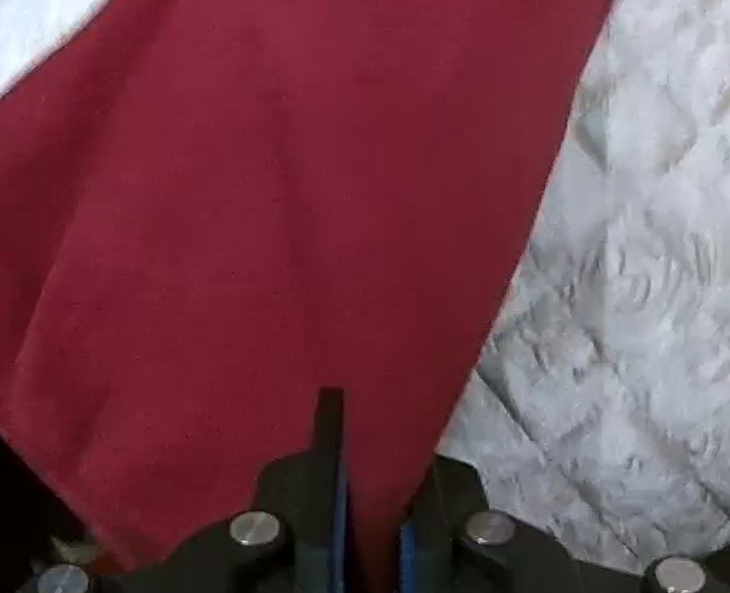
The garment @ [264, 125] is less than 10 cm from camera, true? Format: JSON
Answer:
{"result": false}
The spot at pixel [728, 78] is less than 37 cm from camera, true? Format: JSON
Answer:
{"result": true}
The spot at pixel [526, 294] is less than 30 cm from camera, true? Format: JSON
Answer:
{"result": true}
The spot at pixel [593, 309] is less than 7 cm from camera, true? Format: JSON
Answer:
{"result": false}
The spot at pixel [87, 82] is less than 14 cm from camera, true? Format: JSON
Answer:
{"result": false}
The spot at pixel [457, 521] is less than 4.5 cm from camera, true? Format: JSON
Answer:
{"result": false}
